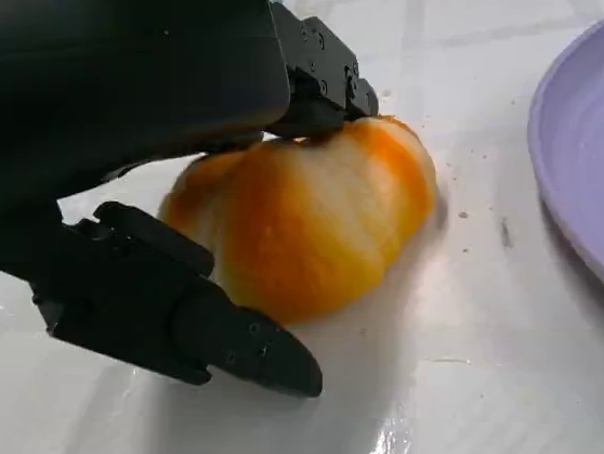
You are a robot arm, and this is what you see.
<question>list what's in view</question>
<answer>black gripper, bread roll, part of a purple dish, crumbs</answer>
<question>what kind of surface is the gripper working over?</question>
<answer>a shiny white surface with crumbs</answer>
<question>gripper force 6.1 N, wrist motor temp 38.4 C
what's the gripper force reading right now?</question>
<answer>The gripper force is reading 6.1 N.</answer>
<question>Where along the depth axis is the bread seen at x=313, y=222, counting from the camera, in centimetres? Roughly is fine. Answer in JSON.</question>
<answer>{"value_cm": 13}</answer>
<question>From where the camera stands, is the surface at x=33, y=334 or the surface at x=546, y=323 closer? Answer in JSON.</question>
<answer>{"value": "surface at x=546, y=323"}</answer>
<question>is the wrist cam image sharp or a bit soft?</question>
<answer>a bit soft and grainy</answer>
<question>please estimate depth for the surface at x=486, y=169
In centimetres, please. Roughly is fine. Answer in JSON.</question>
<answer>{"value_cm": 18}</answer>
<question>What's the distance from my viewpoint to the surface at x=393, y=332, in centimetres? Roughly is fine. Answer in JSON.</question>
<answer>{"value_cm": 14}</answer>
